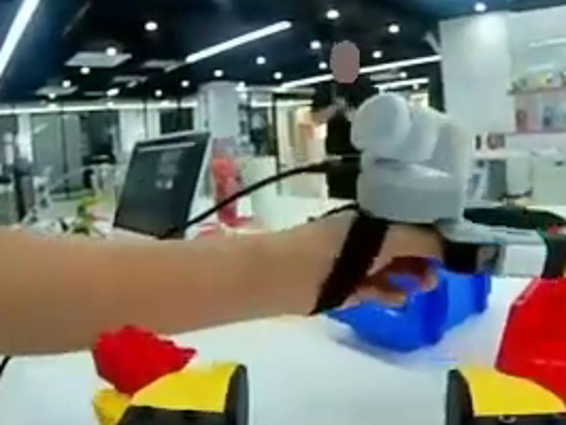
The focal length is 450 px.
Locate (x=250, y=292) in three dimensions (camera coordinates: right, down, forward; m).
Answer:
(-0.022, 0.051, 0.284)

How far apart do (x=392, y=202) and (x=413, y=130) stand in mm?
45

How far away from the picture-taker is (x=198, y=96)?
5279 millimetres

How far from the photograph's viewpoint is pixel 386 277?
0.300 m

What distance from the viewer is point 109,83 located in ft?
17.455

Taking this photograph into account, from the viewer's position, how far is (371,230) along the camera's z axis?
27.0cm

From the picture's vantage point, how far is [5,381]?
0.380 metres

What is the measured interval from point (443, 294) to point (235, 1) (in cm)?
466.1

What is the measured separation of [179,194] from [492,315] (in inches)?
23.71

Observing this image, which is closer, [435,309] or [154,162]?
[435,309]

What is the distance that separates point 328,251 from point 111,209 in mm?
1112

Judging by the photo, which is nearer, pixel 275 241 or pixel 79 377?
pixel 275 241

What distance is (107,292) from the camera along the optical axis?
263mm

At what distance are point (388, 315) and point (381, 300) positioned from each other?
0.111 metres

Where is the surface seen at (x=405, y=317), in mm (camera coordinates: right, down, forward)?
(112, 101, 402)

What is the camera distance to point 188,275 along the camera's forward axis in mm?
278

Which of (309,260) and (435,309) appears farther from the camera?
(435,309)

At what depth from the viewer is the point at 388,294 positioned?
1.009 feet

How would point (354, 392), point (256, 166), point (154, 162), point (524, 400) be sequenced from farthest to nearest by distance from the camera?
1. point (256, 166)
2. point (154, 162)
3. point (354, 392)
4. point (524, 400)

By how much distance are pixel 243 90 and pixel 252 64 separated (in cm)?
34.2

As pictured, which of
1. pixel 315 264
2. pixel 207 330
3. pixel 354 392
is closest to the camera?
pixel 315 264

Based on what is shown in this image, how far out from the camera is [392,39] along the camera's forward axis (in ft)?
16.616

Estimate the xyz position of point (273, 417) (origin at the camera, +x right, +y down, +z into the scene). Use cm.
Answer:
(-1.2, 16.5, 33.5)
